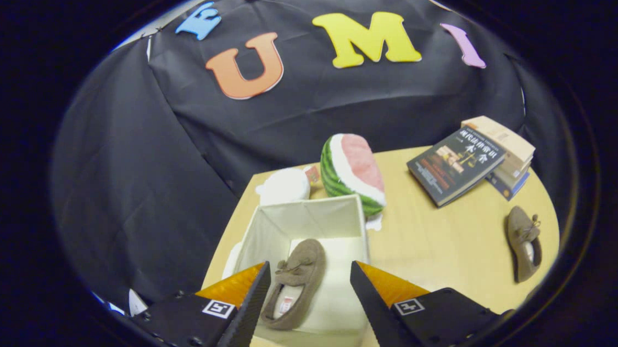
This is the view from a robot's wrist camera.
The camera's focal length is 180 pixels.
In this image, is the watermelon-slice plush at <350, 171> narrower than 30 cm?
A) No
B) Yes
B) Yes
